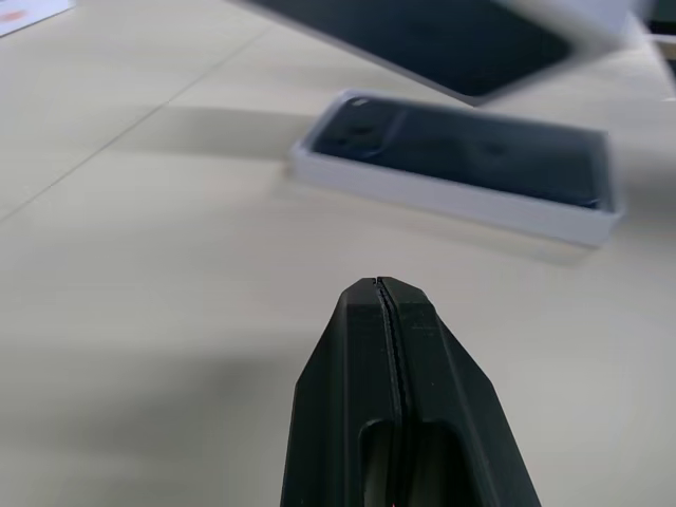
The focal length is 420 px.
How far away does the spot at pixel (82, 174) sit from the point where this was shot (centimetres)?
23
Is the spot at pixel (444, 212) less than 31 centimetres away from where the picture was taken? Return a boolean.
true
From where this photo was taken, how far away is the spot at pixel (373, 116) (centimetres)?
25
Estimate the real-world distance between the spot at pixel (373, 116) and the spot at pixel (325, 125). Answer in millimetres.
30
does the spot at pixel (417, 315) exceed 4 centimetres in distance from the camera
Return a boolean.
true
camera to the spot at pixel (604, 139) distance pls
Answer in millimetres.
235
